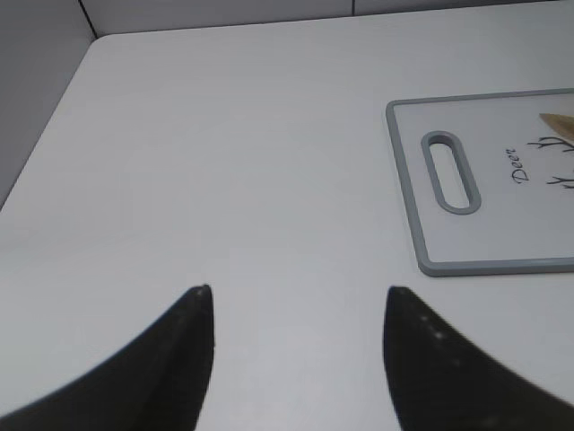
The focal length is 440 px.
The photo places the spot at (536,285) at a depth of 14.3 inches.
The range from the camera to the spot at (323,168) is 18.4 inches.
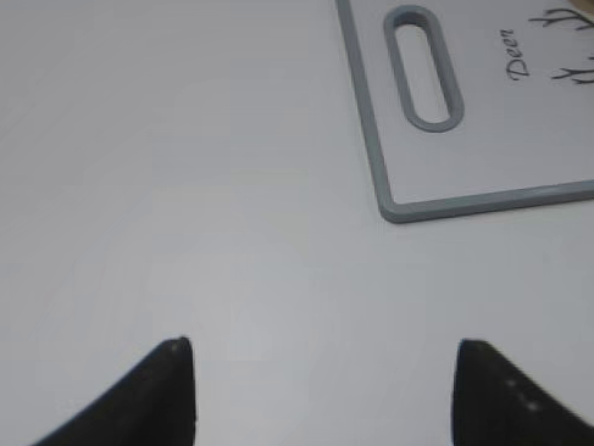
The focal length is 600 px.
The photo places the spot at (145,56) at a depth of 16.8 inches.
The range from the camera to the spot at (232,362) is 12.8 inches.
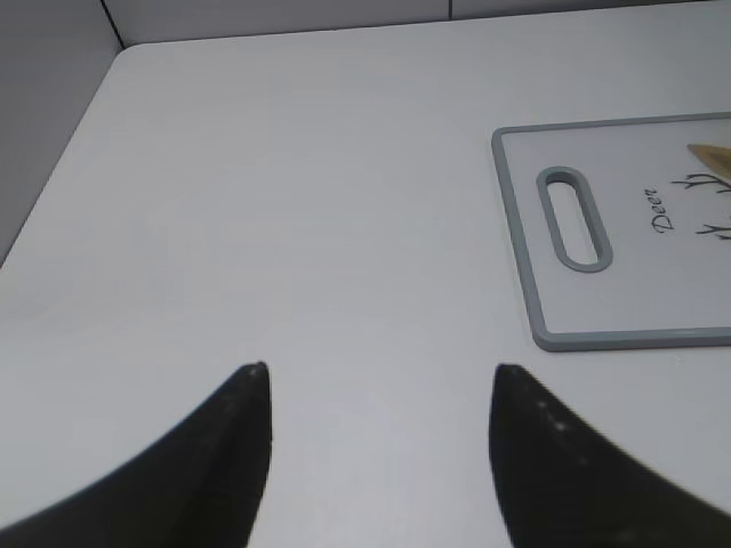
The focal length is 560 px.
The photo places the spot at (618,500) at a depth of 2.8 inches.
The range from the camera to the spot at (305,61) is 25.0 inches.
